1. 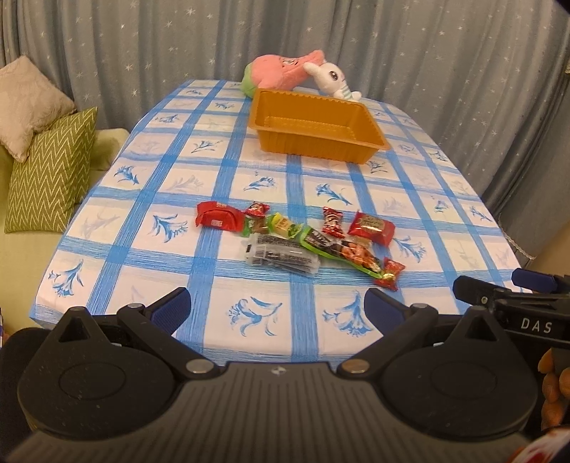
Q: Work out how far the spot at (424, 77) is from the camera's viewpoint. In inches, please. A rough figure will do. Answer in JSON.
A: {"answer_in": 32}
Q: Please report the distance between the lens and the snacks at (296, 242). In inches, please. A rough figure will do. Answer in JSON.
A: {"answer_in": 12}
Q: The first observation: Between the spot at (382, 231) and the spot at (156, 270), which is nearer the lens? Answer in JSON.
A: {"answer": "spot at (156, 270)"}
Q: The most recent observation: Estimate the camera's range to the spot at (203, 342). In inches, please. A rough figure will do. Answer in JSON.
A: {"answer_in": 9}
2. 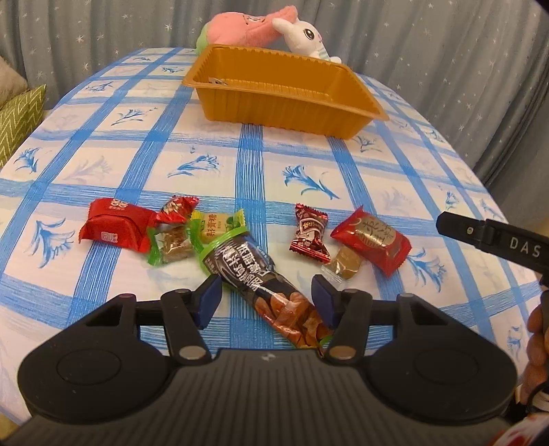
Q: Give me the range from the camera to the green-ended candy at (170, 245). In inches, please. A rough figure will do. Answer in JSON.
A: {"answer_in": 7}
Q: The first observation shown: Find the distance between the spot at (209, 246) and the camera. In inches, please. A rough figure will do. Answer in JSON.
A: {"answer_in": 13}
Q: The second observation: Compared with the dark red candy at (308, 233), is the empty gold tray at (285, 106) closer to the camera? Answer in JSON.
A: {"answer": false}
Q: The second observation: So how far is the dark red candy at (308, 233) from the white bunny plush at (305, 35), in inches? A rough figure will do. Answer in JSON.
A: {"answer_in": 18}
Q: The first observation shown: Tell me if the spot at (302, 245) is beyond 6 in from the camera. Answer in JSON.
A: {"answer": true}
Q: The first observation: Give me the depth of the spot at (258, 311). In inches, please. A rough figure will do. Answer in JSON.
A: {"answer_in": 11}
